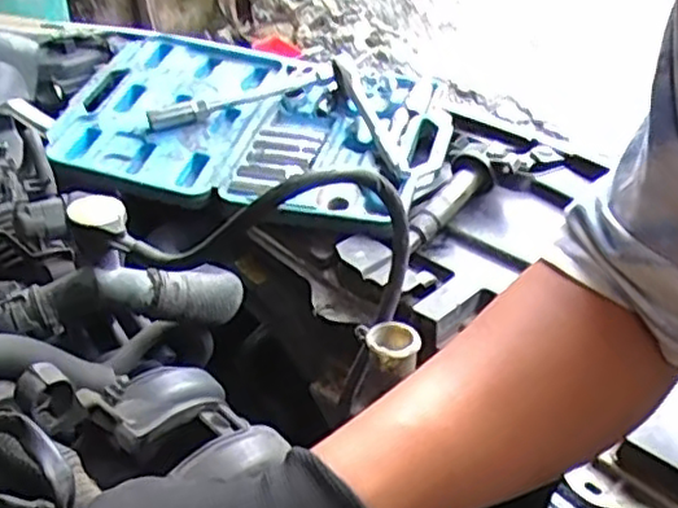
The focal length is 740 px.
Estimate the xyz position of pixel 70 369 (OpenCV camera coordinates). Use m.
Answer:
(-0.191, 0.082, 0.515)

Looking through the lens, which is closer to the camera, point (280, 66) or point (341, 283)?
point (341, 283)

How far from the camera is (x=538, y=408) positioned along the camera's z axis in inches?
13.11

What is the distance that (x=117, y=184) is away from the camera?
2.303 feet

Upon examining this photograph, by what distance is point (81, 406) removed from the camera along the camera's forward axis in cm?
44.7

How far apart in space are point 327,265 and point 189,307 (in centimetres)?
13.8

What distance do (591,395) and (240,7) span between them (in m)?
2.678

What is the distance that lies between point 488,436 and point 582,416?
50mm

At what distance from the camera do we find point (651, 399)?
0.365 metres

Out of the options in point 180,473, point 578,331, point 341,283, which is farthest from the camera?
point 341,283

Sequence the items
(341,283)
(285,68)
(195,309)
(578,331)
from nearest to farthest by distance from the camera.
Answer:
(578,331) → (195,309) → (341,283) → (285,68)

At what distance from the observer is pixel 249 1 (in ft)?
9.228

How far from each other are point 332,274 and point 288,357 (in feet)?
0.375

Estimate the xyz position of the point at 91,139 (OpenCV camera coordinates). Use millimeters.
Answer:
(-252, -117, 739)

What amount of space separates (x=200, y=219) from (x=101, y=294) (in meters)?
0.173

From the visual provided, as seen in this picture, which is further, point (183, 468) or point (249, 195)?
point (249, 195)

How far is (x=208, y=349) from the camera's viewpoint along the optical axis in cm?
65.1

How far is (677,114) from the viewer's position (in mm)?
315

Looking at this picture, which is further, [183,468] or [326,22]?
[326,22]

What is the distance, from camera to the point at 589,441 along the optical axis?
352 millimetres

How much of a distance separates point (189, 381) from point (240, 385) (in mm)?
188

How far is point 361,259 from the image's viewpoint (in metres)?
0.623

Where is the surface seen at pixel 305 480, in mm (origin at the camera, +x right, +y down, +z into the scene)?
(-14, 94, 306)
